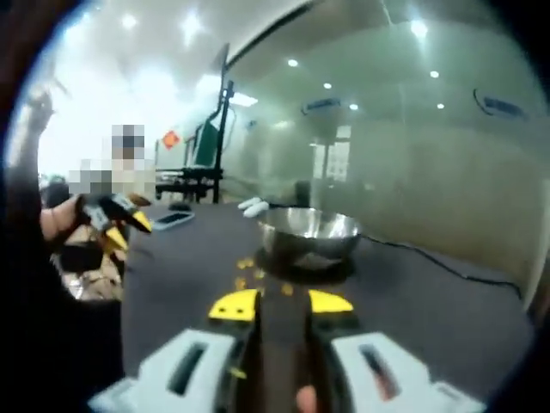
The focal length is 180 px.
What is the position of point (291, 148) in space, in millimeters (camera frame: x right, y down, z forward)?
(48, -317, 914)

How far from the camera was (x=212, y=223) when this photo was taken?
1.762 ft

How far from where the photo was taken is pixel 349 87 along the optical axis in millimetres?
605

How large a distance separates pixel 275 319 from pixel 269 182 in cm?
94.6

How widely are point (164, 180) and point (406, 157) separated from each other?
2059 millimetres

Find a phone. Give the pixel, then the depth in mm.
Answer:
(172, 219), 484 mm

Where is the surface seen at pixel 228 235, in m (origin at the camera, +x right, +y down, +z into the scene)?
(-0.141, 0.069, 0.453)

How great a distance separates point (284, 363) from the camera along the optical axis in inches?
4.91

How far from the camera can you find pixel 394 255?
1.296 feet

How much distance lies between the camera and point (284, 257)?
0.901 ft

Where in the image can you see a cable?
[430, 258]

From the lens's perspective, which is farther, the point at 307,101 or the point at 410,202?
the point at 307,101

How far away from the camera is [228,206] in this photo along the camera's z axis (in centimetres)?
81.3

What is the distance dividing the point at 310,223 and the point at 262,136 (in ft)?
2.960

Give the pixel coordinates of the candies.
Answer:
(249,274)

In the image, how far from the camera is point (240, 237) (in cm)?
44.7

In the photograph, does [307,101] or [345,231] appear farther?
[307,101]

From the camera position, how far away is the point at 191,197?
67.94 inches

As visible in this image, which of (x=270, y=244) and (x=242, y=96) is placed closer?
(x=270, y=244)

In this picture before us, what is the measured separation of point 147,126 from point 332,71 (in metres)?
3.286
